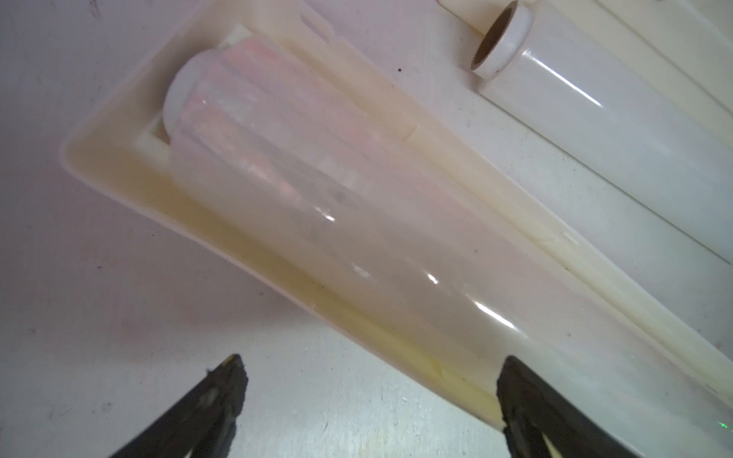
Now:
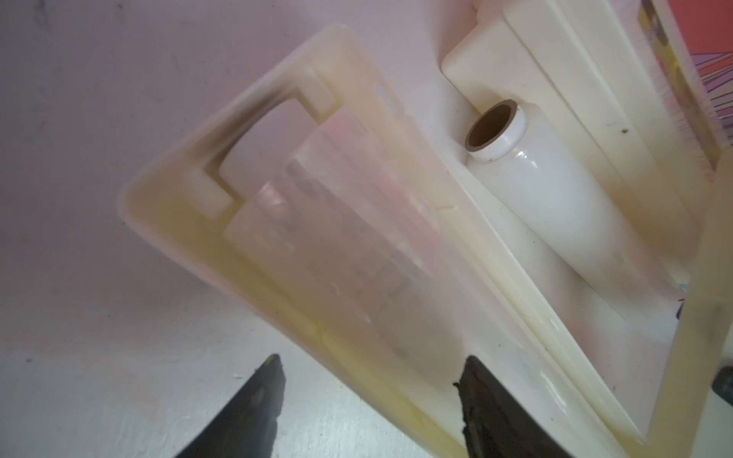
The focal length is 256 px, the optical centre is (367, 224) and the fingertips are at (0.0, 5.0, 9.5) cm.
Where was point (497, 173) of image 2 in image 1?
[506, 85]
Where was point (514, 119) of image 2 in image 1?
[513, 18]
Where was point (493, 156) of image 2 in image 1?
[497, 66]
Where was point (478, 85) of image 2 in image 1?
[476, 3]
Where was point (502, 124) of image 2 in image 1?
[502, 29]
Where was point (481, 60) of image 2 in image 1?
out of view
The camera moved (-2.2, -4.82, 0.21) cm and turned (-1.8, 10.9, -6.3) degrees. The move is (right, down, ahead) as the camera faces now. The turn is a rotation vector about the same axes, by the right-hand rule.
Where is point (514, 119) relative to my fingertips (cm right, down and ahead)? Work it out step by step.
In image 1: (513, 18)
Lens distortion: small
With the camera's turn undone = (513, 18) rotated by (1.8, -10.9, 6.3) degrees = (477, 38)
Shift in y = 38 - 119 = -81 px
Pixels from centre = 38 - 224 = -186 px
Depth = (focal length · move down - pixels from centre · move ahead) / shift = (256 · (-4.82) - (-186) · 0.21) / (-81) = (-1233.92 - (-39.06)) / (-81) = -1194.86 / (-81) = 14.8 cm
Right of the camera ≈ 8.5 cm
Down from the camera ≈ -5.7 cm
From the fingertips = (right, down, depth) - fingertips = (8.5, -5.7, 14.8) - (0.0, 5.0, 9.5) = (8.5, -10.7, 5.3) cm
Would the fingertips close on that exact spot? no
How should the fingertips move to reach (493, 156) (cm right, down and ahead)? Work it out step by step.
In image 1: (497, 66)
Lens distortion: small
With the camera's turn undone = (497, 66) rotated by (1.8, -10.9, 6.3) degrees = (458, 80)
Shift in y = 80 - 156 = -76 px
Pixels from centre = 80 - 224 = -144 px
Depth = (focal length · move down - pixels from centre · move ahead) / shift = (256 · (-4.82) - (-144) · 0.21) / (-76) = (-1233.92 - (-30.24)) / (-76) = -1203.68 / (-76) = 15.8 cm
Right of the camera ≈ 7.7 cm
Down from the camera ≈ -4.0 cm
From the fingertips = (right, down, depth) - fingertips = (7.7, -4.0, 15.8) - (0.0, 5.0, 9.5) = (7.7, -9.0, 6.3) cm
Would the fingertips close on that exact spot? no
